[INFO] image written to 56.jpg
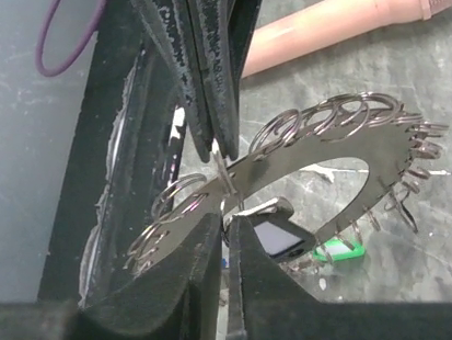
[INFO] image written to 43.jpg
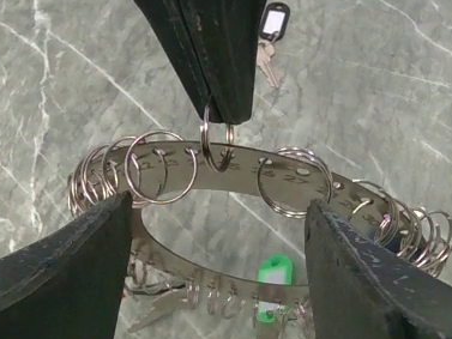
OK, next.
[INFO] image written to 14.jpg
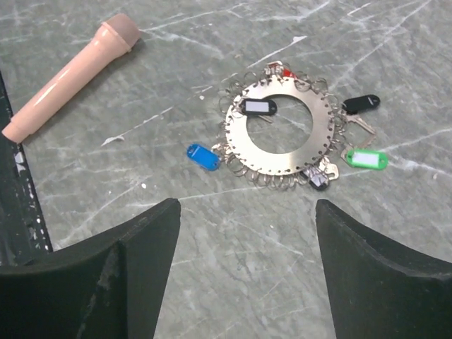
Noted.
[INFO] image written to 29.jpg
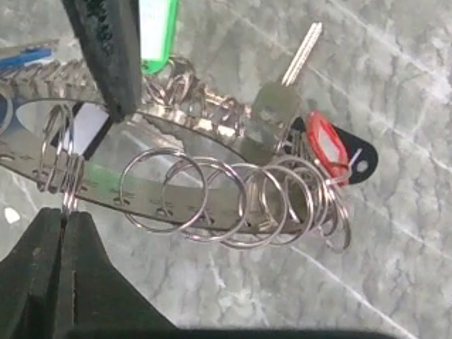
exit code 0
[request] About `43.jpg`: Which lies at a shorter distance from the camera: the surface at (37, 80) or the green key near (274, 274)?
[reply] the green key near (274, 274)
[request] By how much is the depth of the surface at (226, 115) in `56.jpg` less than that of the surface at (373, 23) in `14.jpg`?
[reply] 28.4 cm
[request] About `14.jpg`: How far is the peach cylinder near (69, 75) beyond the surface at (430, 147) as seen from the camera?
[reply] 9.7 cm
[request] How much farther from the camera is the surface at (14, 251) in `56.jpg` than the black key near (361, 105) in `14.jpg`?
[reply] 8.1 cm
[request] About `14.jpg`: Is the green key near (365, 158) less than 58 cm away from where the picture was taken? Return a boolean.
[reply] true
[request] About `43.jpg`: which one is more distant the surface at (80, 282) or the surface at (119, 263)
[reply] the surface at (119, 263)
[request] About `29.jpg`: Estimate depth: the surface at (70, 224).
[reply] 12.5 cm
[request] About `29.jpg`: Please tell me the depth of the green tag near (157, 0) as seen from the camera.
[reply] 29.4 cm
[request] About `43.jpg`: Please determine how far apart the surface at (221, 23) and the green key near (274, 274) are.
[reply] 22.6 cm
